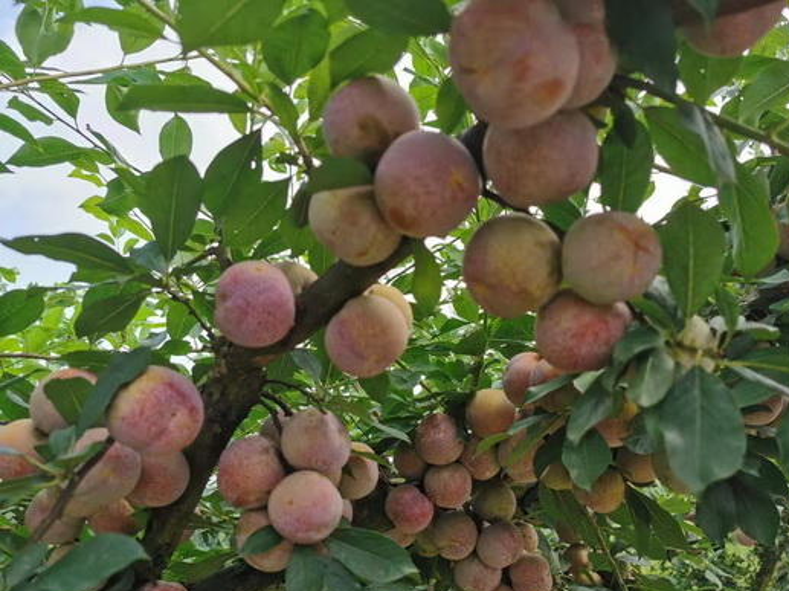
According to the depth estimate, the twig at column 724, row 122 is 46.9 cm from the camera.
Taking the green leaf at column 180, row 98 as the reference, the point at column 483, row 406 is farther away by 29.0 cm.
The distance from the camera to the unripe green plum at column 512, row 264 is 48.9 cm.
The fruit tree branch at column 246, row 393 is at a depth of 60.0 cm.
